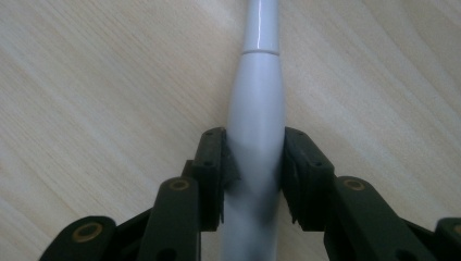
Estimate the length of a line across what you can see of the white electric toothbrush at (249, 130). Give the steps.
Physical size ≈ 2.2 cm
Edges: (226, 129), (284, 132)
Apparent size = √((284 − 226)² + (132 − 129)²) = 58 px
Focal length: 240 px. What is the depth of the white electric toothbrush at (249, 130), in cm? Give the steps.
Distance from the camera = focal length × physical size / apparent size = 240 × 2.2 / 58 = 9.1 cm
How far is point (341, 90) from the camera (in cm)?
11.1
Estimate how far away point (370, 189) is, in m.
0.068
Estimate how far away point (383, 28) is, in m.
0.107
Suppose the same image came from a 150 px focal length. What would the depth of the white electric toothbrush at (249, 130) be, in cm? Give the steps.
Distance from the camera = focal length × physical size / apparent size = 150 × 2.2 / 58 = 5.7 cm
